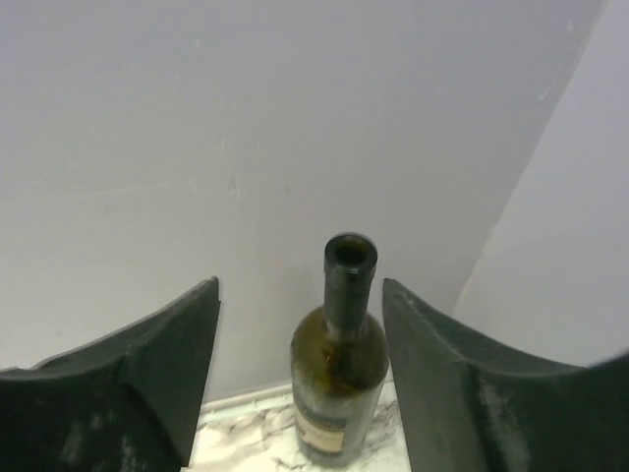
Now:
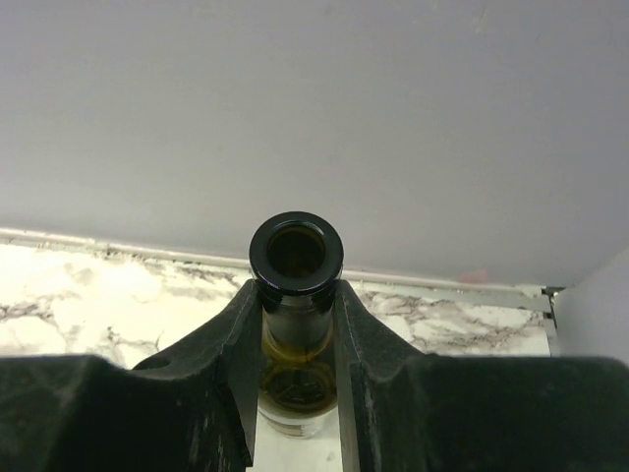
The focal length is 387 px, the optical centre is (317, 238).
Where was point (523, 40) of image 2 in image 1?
[276, 194]
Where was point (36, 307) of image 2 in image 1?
out of view
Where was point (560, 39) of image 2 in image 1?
[303, 187]
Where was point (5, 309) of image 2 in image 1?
out of view
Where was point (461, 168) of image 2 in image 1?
[286, 287]
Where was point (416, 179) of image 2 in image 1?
[254, 306]
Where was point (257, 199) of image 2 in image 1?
hidden
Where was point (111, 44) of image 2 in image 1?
out of view
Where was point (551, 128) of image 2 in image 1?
hidden
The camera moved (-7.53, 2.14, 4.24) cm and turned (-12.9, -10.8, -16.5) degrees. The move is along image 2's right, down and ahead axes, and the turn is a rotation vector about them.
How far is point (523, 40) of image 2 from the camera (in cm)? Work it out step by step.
Same point in image 1: (276, 194)
Lens distortion: small
Corrected for the turn = (276, 194) rotated by (12.9, 10.8, 16.5) degrees = (376, 103)
Shift in x = 376 - 523 = -147 px
Pixels from centre = 376 - 317 = 59 px
Depth = (focal length * move right - pixels from centre * move ahead) / shift = (387 * (-7.53) - 59 * 4.24) / (-147) = (-2914.11 - 250.16) / (-147) = -3164.27 / (-147) = 21.5 cm
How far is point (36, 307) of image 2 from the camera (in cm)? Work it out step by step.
Same point in image 1: out of view, so can't triangulate
Estimated depth ~ 40.0 cm
